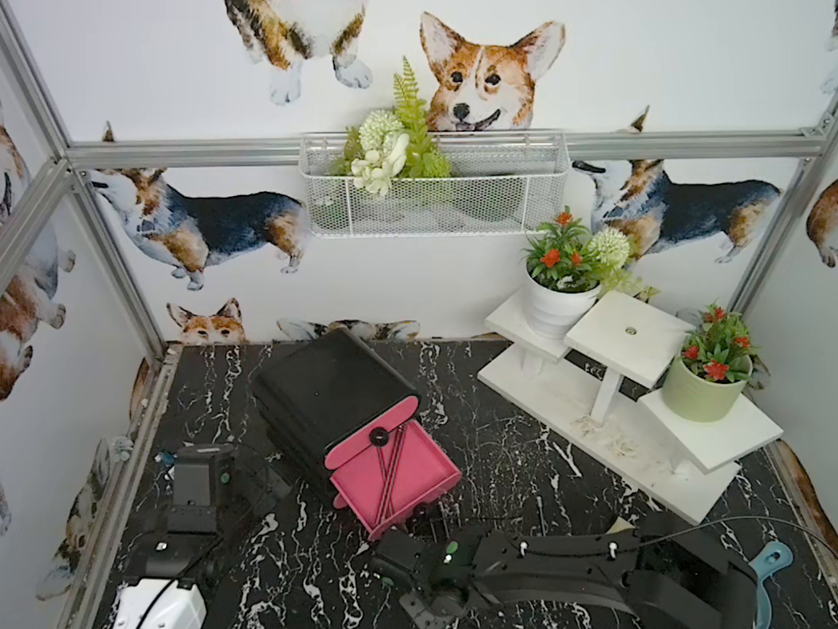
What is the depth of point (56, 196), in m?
0.906
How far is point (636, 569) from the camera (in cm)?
50.7
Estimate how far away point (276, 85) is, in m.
0.886
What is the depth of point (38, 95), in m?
0.858
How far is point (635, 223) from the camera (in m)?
1.081
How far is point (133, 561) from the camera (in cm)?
54.8
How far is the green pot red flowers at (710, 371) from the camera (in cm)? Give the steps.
Edge pixels: (680, 346), (741, 396)
Physical size ≈ 10.8 cm
Apparent size = √((741 - 680)² + (396 - 346)²) = 79 px
Focal length ≈ 600 px
Distance = focal length × physical size / apparent size = 600 × 10.8 / 79 = 82.0 cm
